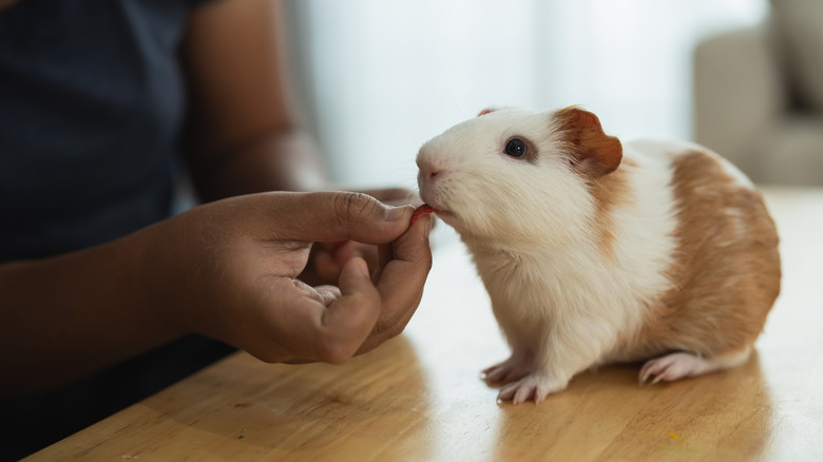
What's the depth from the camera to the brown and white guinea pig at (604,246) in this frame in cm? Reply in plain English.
I'd say 55.0 cm.
